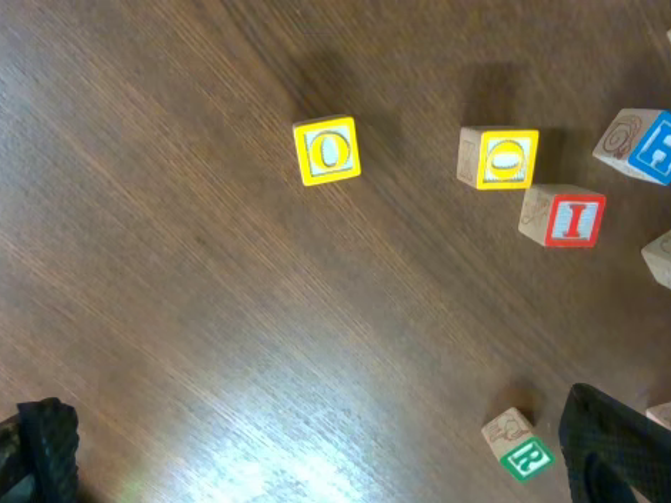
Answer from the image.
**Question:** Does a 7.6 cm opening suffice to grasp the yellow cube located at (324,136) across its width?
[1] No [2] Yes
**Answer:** [2]

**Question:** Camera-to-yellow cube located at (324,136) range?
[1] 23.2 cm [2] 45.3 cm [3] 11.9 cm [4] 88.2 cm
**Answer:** [1]

